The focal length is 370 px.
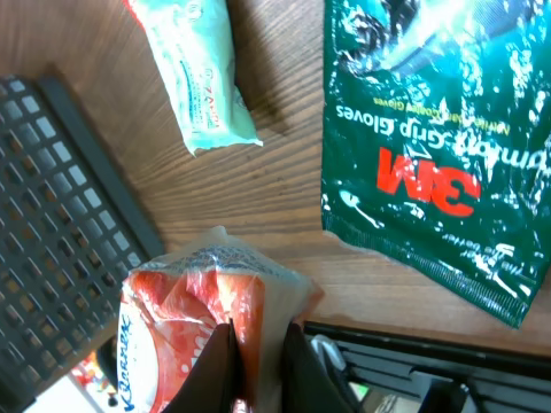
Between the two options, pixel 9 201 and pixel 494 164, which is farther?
pixel 9 201

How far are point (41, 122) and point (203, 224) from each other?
0.258m

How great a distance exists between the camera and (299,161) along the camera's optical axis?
0.282 meters

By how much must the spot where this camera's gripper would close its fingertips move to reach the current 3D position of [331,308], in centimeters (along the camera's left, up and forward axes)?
(-5.7, -6.3, 26.7)

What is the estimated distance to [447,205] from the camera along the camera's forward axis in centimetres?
20.4

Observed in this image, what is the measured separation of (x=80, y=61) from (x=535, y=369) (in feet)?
1.680

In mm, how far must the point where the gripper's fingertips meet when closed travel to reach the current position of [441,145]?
141

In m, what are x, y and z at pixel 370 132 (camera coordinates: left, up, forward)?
(-0.053, 0.042, 0.213)

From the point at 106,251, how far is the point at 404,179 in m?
0.430

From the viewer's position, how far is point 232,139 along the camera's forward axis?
272mm

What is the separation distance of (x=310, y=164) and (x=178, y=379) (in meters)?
0.197

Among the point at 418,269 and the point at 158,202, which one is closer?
the point at 418,269

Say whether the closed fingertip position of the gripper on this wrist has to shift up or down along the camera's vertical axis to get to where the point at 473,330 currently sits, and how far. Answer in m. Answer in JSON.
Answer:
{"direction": "down", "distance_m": 0.052}

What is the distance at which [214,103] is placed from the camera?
255 millimetres

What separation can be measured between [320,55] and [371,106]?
49 millimetres

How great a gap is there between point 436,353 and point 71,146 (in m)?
0.490

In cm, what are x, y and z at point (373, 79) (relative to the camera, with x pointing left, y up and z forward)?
(-5.0, 6.5, 19.3)

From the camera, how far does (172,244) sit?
21.47 inches

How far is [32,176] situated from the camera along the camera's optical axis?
0.455 metres

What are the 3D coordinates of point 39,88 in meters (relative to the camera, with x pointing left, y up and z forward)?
(0.313, 0.156, 0.478)

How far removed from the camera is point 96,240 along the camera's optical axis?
0.498m

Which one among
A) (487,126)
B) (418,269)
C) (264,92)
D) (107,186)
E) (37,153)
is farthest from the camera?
(107,186)

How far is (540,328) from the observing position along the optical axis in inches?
8.95

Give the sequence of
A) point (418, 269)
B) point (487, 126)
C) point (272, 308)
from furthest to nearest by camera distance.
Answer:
point (418, 269), point (487, 126), point (272, 308)

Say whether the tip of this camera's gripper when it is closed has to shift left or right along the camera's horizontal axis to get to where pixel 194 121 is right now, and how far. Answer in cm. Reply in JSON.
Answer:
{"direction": "left", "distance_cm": 5.7}

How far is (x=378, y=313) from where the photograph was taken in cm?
31.9

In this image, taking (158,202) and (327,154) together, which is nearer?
(327,154)
